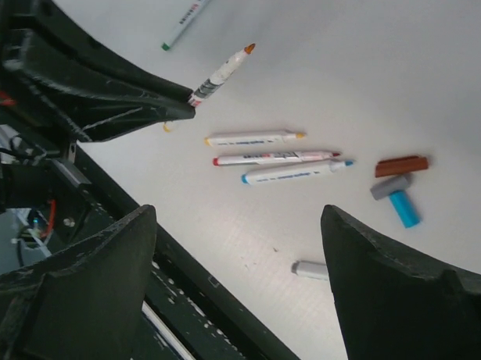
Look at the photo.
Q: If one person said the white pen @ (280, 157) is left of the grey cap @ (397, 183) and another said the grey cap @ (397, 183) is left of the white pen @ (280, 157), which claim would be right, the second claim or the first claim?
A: The first claim
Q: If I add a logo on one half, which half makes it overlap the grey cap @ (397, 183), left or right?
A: Right
